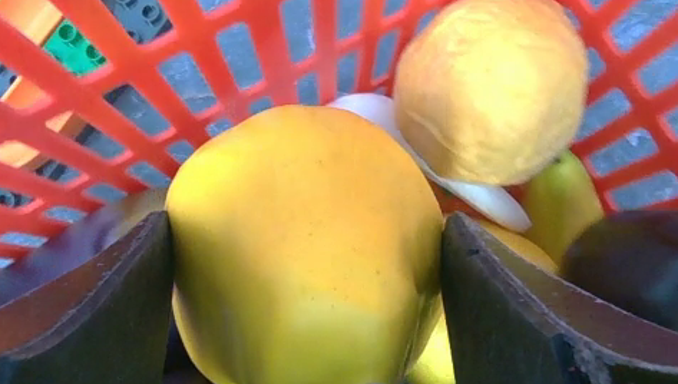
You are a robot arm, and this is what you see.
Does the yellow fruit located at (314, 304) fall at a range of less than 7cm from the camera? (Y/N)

N.

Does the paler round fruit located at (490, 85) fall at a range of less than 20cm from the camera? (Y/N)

Y.

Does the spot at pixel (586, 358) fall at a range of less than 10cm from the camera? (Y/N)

Y.

